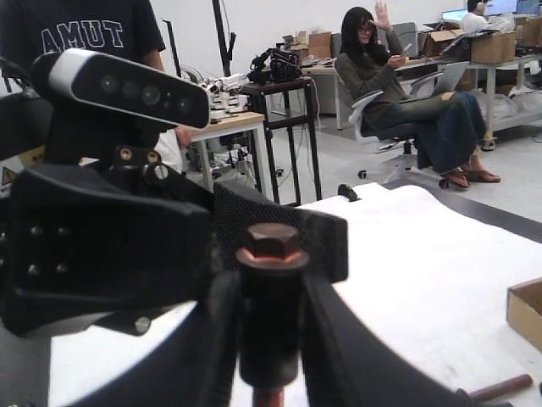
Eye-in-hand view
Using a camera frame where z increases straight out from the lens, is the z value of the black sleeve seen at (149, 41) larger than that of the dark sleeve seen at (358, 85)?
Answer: no
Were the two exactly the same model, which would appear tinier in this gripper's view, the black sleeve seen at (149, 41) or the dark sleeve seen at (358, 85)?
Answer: the dark sleeve
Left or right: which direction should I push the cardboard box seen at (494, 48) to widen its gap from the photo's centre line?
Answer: right
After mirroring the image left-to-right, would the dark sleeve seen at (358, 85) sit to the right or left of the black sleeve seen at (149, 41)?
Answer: left
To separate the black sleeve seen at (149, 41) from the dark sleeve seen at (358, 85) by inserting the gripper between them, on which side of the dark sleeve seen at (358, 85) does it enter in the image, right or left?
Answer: left
